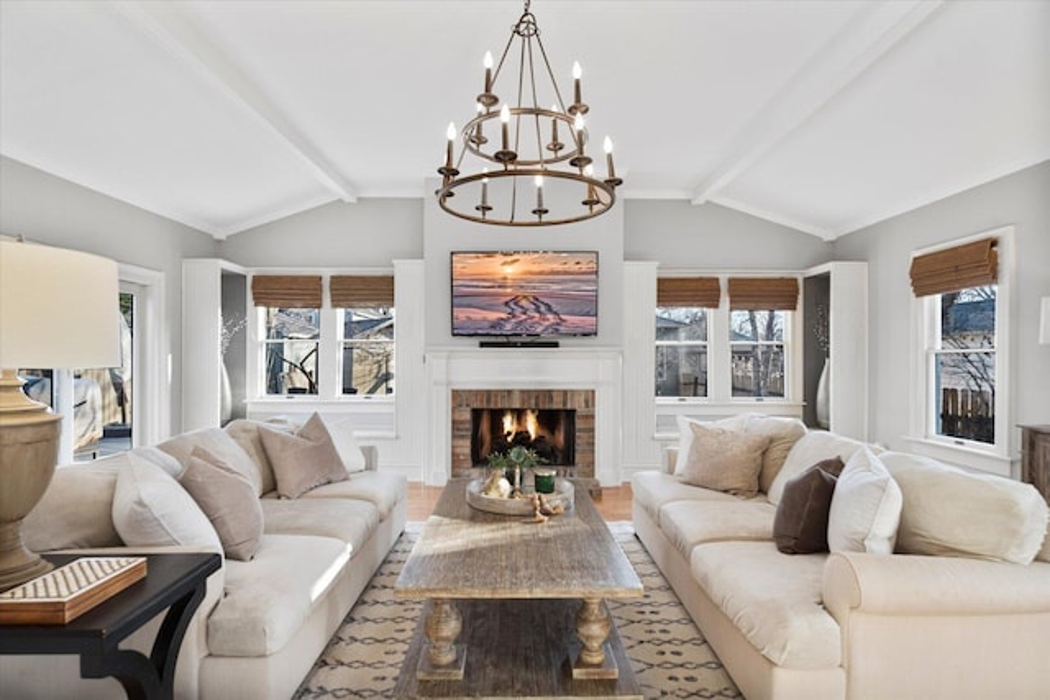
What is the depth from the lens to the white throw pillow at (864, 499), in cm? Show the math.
Edge pixels: (867, 446), (849, 552)
Real size parallel to the image plane ~ 38.5 cm
Apparent size = sqrt((867 - 849)**2 + (552 - 446)**2) = 108 px
Focal length ~ 610 px
Distance from the camera = focal length * real size / apparent size = 610 * 38.5 / 108 = 217.5 cm
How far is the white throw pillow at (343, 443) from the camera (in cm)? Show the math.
Edge pixels: (335, 420), (360, 472)
Real size parallel to the image plane ~ 37.2 cm
Apparent size = sqrt((360 - 335)**2 + (472 - 420)**2) = 58 px
Distance from the camera = focal length * real size / apparent size = 610 * 37.2 / 58 = 391.2 cm
